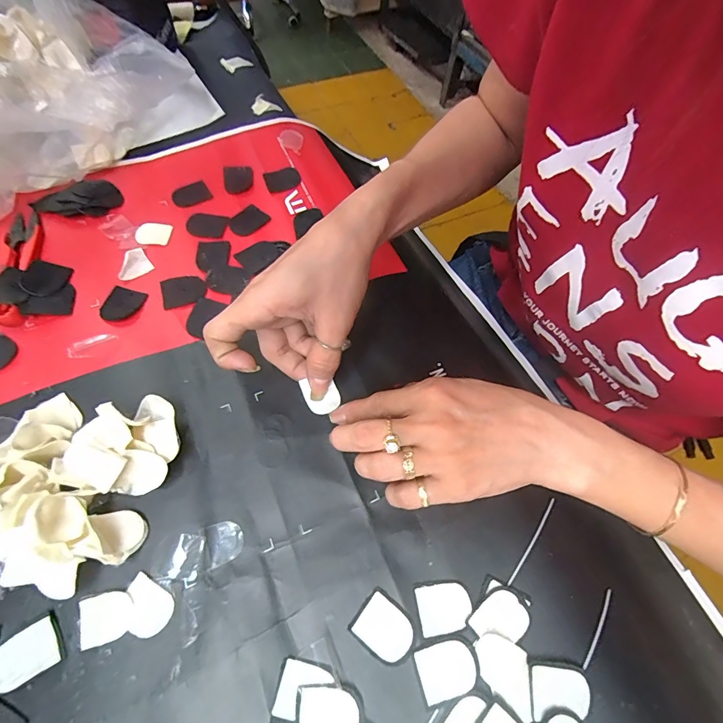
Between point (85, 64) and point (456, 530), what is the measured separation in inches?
20.64

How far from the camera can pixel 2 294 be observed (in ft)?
0.937

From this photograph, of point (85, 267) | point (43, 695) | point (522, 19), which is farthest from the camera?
point (85, 267)

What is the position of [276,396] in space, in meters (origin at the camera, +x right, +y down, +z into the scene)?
(-0.061, 0.025, 0.279)

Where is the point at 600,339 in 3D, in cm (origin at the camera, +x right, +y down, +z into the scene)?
(16.3, -1.5, 26.5)

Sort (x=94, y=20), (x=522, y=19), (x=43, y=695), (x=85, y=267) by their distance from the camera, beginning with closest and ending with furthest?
(x=43, y=695), (x=522, y=19), (x=85, y=267), (x=94, y=20)

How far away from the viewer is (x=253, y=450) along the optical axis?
10.23 inches

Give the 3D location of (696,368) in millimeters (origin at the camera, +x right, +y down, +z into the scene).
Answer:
(179, 4, 208)

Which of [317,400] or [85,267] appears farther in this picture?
[85,267]

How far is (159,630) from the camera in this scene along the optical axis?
0.212 metres

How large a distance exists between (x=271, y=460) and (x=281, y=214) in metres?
0.222

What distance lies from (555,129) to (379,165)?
0.315 metres

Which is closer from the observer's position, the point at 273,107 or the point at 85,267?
the point at 85,267

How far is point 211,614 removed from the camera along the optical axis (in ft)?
0.713

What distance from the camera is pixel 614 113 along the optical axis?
201 millimetres

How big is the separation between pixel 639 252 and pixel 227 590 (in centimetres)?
29.8

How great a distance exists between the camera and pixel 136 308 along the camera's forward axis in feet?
0.995

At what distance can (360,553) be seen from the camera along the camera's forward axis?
0.235 m

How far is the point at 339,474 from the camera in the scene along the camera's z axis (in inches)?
10.14

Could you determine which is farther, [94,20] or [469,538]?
[94,20]

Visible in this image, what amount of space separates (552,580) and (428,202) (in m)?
0.264

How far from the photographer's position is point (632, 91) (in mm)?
191

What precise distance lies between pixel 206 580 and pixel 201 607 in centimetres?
1.4
